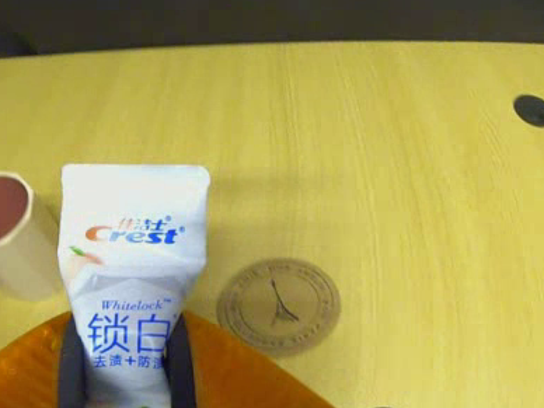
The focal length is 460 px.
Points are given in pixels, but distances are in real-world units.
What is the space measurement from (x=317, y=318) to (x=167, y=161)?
21.7 cm

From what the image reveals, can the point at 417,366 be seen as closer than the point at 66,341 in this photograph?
No

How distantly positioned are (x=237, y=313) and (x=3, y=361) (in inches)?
9.27

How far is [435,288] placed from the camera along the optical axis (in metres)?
0.337

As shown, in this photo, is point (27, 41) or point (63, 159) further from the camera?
point (27, 41)

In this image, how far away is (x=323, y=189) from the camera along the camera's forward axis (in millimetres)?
398

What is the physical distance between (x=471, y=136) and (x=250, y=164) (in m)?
0.231

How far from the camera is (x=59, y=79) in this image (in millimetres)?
506

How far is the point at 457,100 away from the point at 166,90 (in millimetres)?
331

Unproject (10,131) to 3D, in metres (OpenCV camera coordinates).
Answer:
(-0.297, -0.090, 0.449)

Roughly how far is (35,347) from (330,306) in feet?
0.814

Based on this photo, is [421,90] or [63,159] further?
[421,90]

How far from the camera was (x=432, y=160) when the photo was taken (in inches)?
16.34

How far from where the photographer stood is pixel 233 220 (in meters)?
0.380

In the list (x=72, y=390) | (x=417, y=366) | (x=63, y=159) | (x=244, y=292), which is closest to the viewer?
(x=72, y=390)

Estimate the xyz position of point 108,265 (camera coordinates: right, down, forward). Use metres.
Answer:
(-0.045, 0.021, 0.121)

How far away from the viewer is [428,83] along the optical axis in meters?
0.478

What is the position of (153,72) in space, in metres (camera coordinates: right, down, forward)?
(-0.138, -0.178, 0.505)

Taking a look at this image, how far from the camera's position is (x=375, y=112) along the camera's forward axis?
1.494ft

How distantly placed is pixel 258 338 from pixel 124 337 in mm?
212

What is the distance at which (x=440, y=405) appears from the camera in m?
0.278

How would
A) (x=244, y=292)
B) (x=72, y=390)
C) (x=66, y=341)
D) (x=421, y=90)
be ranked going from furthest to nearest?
1. (x=421, y=90)
2. (x=244, y=292)
3. (x=66, y=341)
4. (x=72, y=390)

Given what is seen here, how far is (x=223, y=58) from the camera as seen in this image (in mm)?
517
